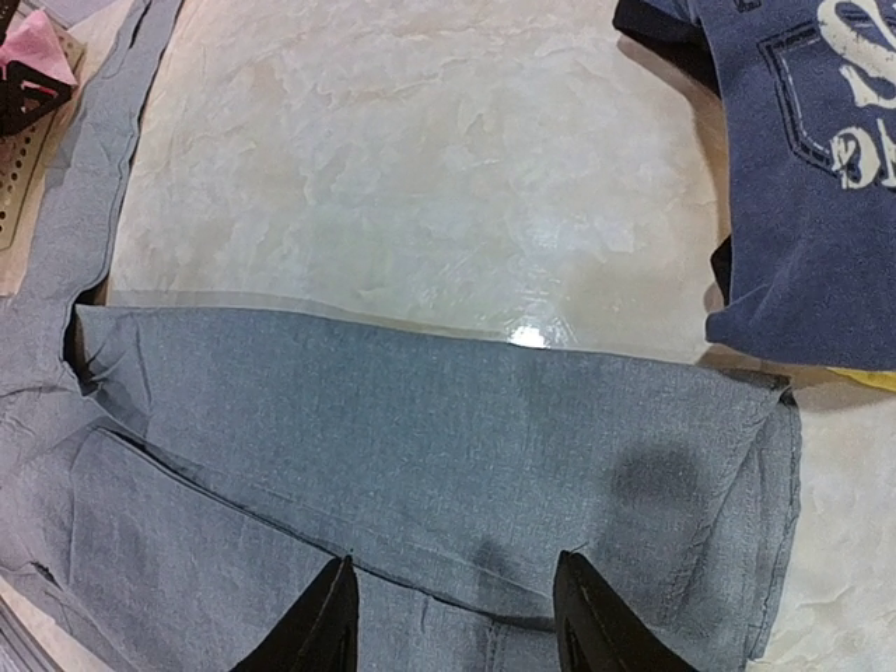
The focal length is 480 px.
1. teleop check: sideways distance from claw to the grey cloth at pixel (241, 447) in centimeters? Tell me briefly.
Something like 10.2 cm to the left.
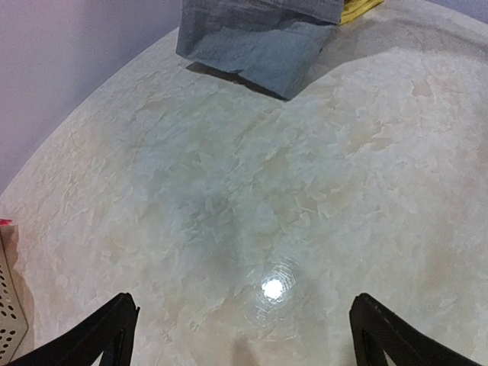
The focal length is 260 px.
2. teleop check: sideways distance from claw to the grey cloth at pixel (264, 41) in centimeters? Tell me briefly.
Something like 2.7 cm to the right.
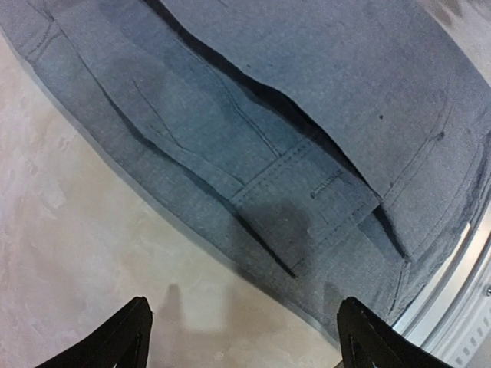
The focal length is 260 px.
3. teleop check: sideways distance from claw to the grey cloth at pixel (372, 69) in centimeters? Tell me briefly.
Something like 7.7 cm to the right.
